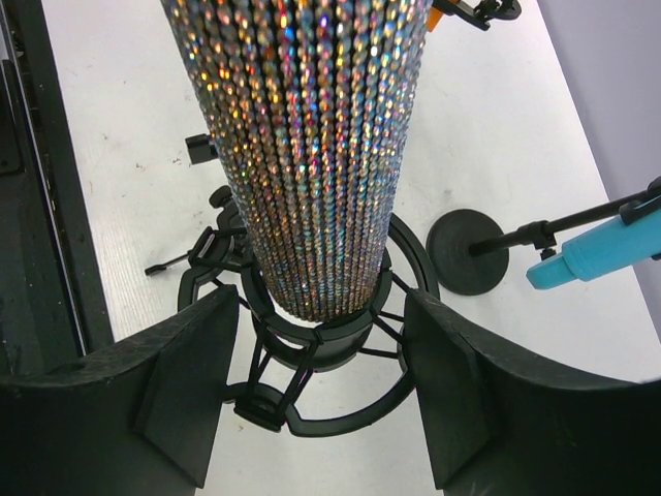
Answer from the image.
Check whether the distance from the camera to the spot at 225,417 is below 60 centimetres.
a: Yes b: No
a
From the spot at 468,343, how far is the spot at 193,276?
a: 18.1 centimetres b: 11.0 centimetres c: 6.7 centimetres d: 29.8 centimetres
b
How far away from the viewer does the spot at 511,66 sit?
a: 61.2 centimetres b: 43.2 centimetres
a
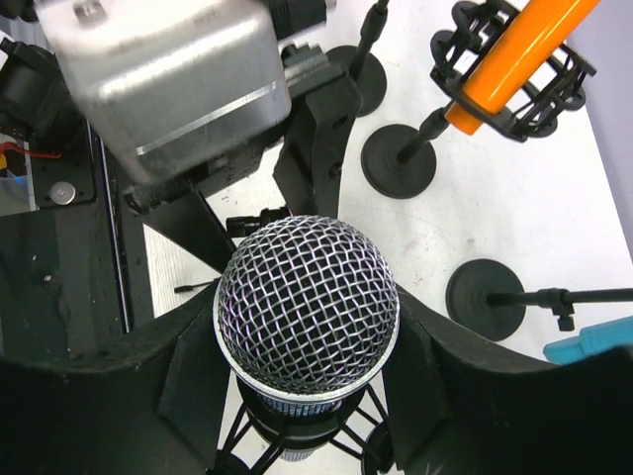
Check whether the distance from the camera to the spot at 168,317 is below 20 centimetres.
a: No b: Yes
b
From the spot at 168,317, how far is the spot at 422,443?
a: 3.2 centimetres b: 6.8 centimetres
b
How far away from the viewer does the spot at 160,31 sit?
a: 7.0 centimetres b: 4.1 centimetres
a
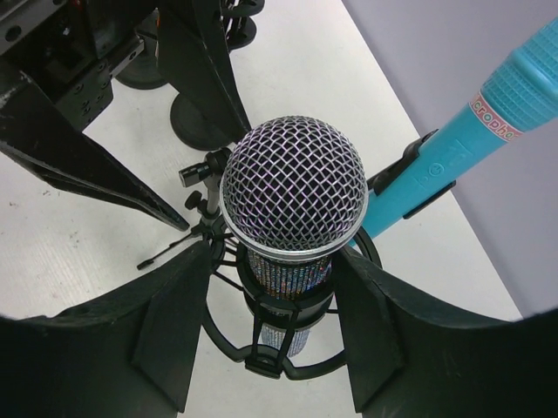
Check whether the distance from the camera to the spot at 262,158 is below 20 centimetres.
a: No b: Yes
b
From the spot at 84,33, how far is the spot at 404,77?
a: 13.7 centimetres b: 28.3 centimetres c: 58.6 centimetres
c
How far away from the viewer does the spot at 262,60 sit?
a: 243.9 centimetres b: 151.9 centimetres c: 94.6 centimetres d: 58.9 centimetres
d
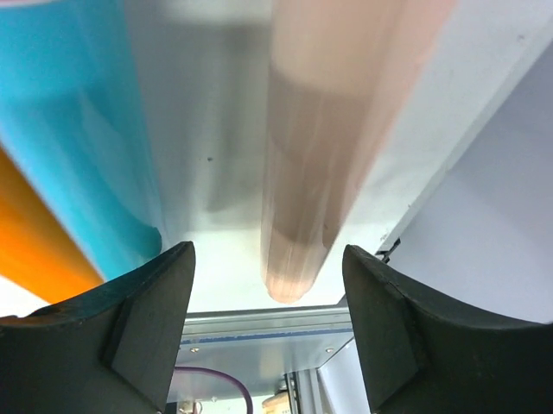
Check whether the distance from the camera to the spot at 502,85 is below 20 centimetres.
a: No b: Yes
b
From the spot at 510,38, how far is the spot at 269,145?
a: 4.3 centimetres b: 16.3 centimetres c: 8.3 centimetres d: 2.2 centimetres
c
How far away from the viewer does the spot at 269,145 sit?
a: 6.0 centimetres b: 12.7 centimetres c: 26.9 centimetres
b
